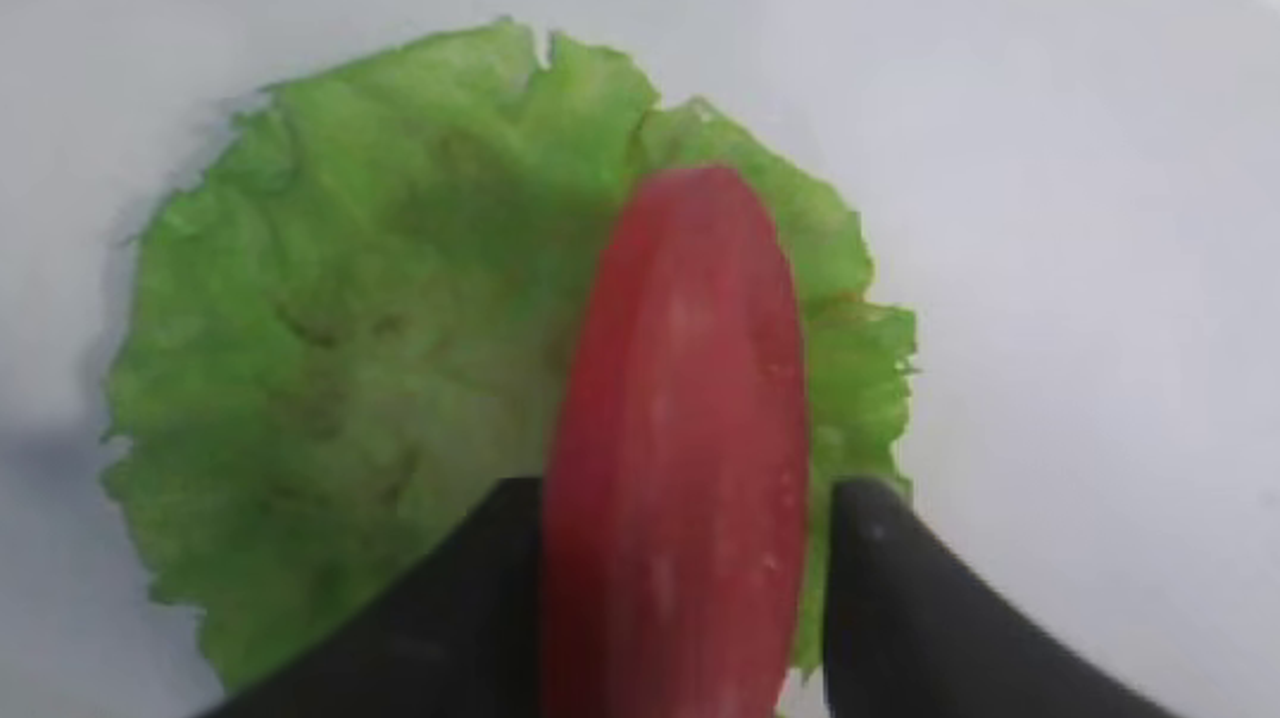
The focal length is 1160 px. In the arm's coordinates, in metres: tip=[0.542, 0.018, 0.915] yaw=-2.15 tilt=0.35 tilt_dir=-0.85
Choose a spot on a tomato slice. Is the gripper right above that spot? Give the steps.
Tomato slice: at (676, 614)
Spot straight below the gripper: (697, 565)
Error right in the picture ≈ -0.004 m
Error up in the picture ≈ 0.001 m
Picture right, in the arm's axes = (cos(yaw), sin(yaw)) = (cos(-2.15), sin(-2.15)) = (-0.547, -0.837)
Picture up, in the arm's axes = (-sin(yaw), cos(yaw)) = (0.837, -0.547)
Move = error right · picture right + error up · picture up = -0.004 · (-0.547, -0.837) + 0.001 · (0.837, -0.547) = (0.003, 0.003) m
Goal = tip + move = (0.542, 0.018) + (0.003, 0.003) = (0.545, 0.021) m
Distance to move = √(0.003² + 0.003²) = 0.004 m
Lined up (within 0.02 m)? 0.004 < 0.02, so yes
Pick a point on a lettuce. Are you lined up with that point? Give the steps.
Lettuce: at (341, 412)
Spot straight below the gripper: (697, 565)
Error right in the picture ≈ -0.048 m
Error up in the picture ≈ 0.011 m
Picture right, in the arm's axes = (cos(yaw), sin(yaw)) = (cos(-2.15), sin(-2.15)) = (-0.547, -0.837)
Picture up, in the arm's axes = (-sin(yaw), cos(yaw)) = (0.837, -0.547)
Move = error right · picture right + error up · picture up = -0.048 · (-0.547, -0.837) + 0.011 · (0.837, -0.547) = (0.035, 0.034) m
Goal = tip + move = (0.542, 0.018) + (0.035, 0.034) = (0.577, 0.052) m
Distance to move = √(0.035² + 0.034²) = 0.049 m
Lined up (within 0.02 m)? 0.049 ≥ 0.02, so no
